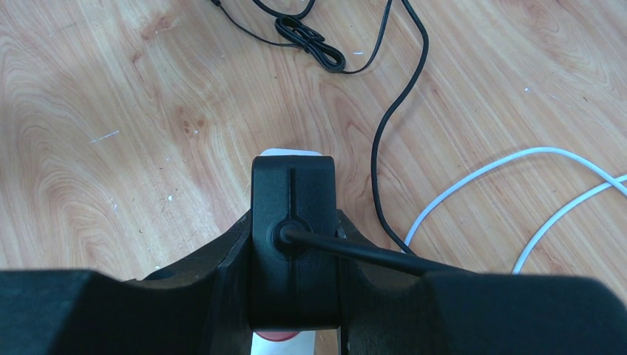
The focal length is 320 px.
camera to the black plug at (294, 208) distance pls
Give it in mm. 109
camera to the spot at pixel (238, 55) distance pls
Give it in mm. 244
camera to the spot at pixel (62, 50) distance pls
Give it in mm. 251
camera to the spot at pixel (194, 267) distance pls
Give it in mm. 80
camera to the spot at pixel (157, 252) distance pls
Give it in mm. 217
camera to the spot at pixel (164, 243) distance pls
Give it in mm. 218
